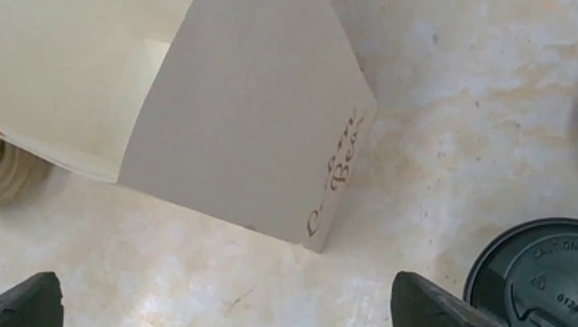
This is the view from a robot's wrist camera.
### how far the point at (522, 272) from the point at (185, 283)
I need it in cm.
24.9 centimeters

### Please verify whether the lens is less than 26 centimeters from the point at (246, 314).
no

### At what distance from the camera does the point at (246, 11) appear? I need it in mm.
228 millimeters

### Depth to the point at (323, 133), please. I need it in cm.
36.1 centimeters

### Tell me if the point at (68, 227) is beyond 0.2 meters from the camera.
yes

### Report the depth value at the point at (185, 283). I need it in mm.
473 millimeters

